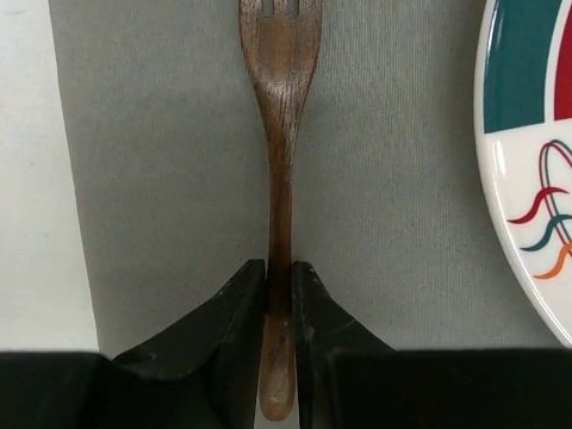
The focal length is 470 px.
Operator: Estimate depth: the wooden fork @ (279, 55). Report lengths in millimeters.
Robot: 137 millimeters.
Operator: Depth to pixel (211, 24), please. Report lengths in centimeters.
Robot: 15.0 centimeters from the camera.
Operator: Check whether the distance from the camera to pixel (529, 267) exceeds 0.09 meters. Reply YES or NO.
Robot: YES
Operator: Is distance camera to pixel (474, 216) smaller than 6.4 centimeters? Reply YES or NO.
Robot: NO
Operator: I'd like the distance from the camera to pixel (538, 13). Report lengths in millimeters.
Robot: Pixel (538, 13) sits about 113 millimeters away.
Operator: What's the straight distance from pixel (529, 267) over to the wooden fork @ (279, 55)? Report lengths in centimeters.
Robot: It comes to 9.1 centimeters.
